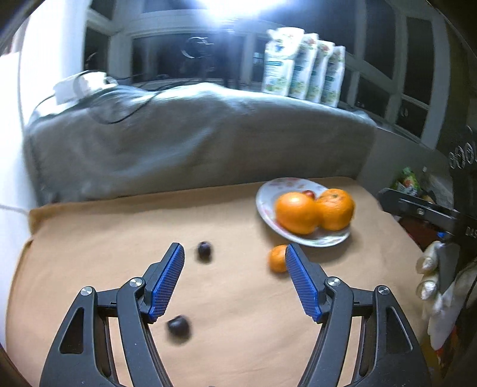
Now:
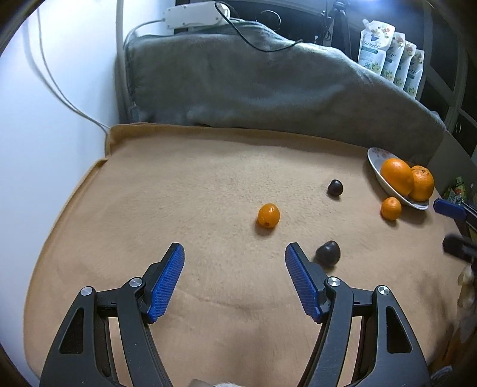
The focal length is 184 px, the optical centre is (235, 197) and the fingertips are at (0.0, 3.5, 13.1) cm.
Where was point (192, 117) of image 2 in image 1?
[84, 193]
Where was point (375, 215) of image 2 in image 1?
[259, 270]
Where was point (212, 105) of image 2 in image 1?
[95, 180]
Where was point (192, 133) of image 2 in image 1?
[86, 209]
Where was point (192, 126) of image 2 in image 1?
[86, 202]
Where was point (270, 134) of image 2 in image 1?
[150, 197]
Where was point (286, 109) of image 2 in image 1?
[154, 171]
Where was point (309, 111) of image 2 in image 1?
[178, 167]
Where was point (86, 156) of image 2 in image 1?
[16, 240]
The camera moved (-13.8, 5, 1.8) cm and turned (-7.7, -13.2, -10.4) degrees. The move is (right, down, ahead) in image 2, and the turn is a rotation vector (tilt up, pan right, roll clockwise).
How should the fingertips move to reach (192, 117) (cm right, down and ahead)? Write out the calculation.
In image 1: (84, 193)
Lens distortion: too large to triangulate
Depth: about 30.2 cm
Right of the camera: about -7.8 cm
Down from the camera: about -14.5 cm
From the fingertips = (right, down, depth) - fingertips = (-7.8, -14.5, 30.2) - (0.0, 3.5, 13.1) = (-7.8, -18.0, 17.1) cm
Would the fingertips close on that exact spot? no
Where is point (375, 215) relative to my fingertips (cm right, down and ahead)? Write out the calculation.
In image 1: (259, 270)
Lens distortion: too large to triangulate
Depth: about 21.6 cm
Right of the camera: about 21.0 cm
Down from the camera: about 2.6 cm
From the fingertips = (right, down, depth) - fingertips = (21.0, 2.6, 21.6) - (0.0, 3.5, 13.1) = (21.0, -0.9, 8.5) cm
Would the fingertips close on that exact spot? no
